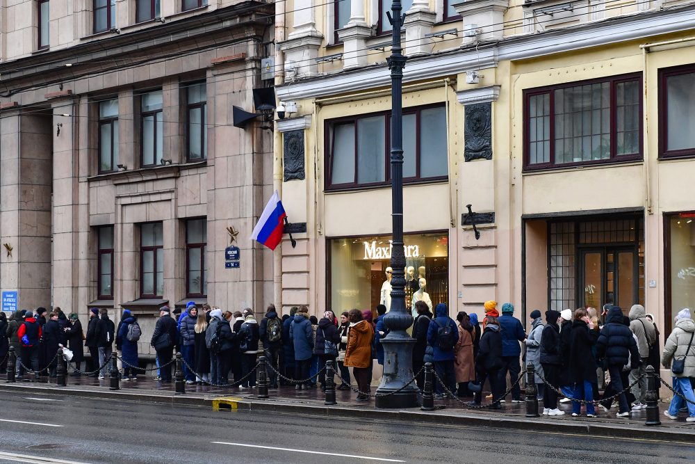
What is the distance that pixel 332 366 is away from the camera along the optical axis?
859 inches

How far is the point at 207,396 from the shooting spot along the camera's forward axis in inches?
937

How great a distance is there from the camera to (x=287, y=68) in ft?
95.2

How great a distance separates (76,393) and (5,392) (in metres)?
2.22

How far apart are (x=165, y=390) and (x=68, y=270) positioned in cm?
1117

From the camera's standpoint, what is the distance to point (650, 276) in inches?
871

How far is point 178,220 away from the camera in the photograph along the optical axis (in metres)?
32.6

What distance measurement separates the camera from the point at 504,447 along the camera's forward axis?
1558 centimetres

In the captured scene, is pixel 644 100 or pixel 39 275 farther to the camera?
pixel 39 275

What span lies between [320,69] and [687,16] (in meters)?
9.78

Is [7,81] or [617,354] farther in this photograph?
[7,81]

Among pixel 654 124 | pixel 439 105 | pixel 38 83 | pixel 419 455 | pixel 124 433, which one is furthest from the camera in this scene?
pixel 38 83

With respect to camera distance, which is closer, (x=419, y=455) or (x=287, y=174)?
(x=419, y=455)

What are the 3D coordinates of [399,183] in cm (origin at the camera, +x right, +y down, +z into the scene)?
(93, -86, 2122)

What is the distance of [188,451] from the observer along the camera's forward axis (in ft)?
48.9

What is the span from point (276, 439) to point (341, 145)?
41.5 feet

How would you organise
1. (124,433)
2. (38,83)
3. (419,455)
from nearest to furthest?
1. (419,455)
2. (124,433)
3. (38,83)

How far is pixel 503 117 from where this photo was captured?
2455cm

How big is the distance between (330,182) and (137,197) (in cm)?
780

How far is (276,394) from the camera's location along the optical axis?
2438 centimetres

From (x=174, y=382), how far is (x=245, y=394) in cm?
386

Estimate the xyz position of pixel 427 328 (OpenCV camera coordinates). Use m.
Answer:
(1.49, 1.80, 22.33)

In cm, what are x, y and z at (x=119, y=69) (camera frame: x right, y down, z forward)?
(-649, -463, 3400)
